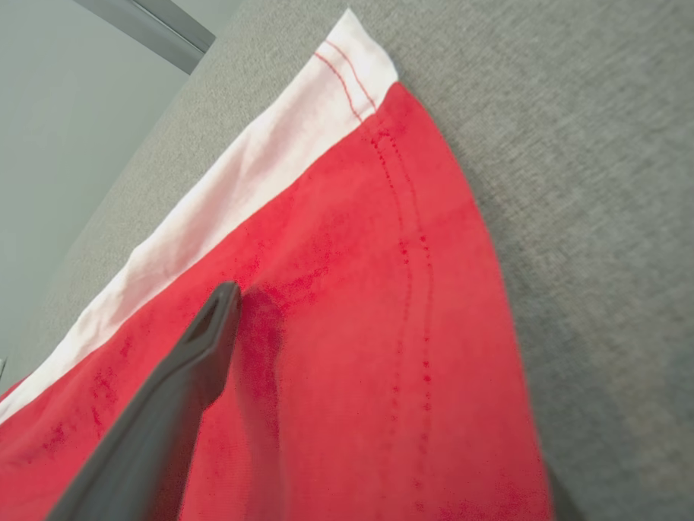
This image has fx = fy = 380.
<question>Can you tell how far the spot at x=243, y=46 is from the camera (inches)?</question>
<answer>7.6 inches.</answer>
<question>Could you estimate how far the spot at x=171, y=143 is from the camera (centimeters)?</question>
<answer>22.5 centimeters.</answer>
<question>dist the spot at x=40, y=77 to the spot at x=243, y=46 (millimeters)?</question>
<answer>444 millimeters.</answer>
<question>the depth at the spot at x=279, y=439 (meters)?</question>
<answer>0.095 meters.</answer>
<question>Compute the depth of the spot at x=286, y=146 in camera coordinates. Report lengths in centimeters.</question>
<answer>12.4 centimeters.</answer>
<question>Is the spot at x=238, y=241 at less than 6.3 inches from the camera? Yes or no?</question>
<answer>Yes.</answer>
